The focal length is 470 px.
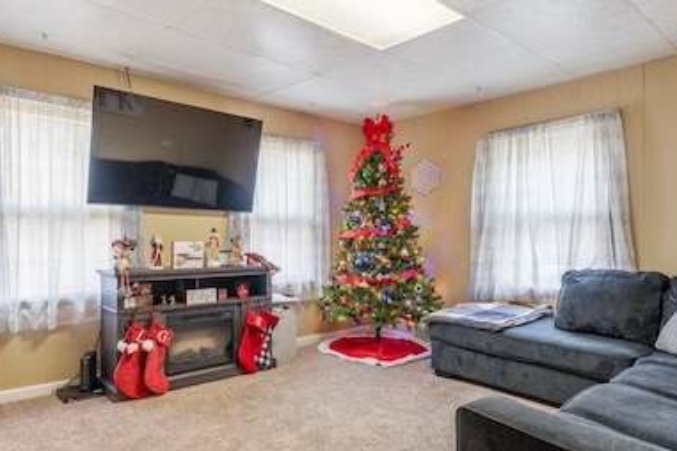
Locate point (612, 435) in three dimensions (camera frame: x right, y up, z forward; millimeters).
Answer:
(711, -563, 1347)

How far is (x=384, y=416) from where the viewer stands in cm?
292

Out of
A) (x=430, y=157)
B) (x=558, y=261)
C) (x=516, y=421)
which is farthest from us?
(x=430, y=157)

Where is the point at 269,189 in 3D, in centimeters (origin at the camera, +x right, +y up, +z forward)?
(-70, 35, 448)

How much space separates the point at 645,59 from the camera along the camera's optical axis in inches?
148

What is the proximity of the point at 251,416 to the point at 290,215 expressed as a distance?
222cm

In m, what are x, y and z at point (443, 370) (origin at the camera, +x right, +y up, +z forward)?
(0.79, -1.15, 3.81)

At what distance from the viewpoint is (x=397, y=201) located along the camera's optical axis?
4547mm

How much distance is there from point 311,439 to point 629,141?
10.6ft

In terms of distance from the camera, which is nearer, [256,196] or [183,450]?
[183,450]

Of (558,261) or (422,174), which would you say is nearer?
(558,261)

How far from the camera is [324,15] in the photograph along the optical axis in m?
2.95

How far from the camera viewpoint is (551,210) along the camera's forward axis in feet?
13.9

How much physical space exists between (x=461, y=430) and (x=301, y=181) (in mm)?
3499

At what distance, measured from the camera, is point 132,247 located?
332cm

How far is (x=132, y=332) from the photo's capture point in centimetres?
306

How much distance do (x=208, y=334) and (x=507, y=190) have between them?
2.90m

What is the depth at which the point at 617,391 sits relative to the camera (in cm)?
227

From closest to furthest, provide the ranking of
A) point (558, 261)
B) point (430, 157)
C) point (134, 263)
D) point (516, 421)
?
point (516, 421)
point (134, 263)
point (558, 261)
point (430, 157)

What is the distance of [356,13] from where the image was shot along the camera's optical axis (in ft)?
9.89

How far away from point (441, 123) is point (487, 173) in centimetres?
79

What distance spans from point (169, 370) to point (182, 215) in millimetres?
1273

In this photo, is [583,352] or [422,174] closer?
[583,352]
